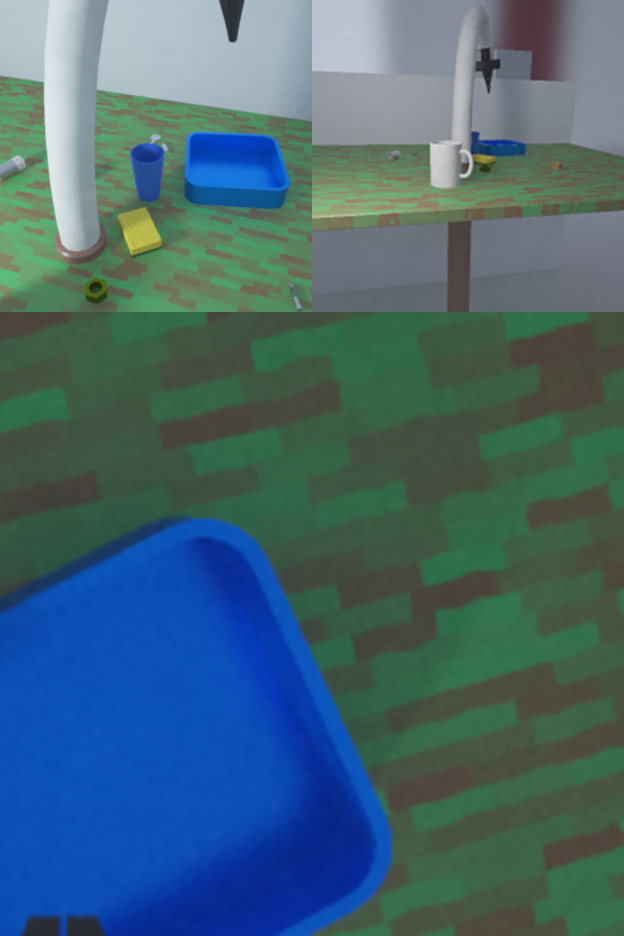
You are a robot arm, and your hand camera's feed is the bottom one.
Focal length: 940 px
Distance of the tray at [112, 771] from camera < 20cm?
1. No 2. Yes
1. No
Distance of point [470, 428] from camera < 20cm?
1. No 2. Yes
1. No
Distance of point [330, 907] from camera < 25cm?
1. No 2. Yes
1. No
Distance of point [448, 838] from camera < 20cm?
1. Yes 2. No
2. No
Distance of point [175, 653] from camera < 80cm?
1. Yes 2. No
1. Yes
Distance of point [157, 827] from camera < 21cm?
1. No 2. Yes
1. No
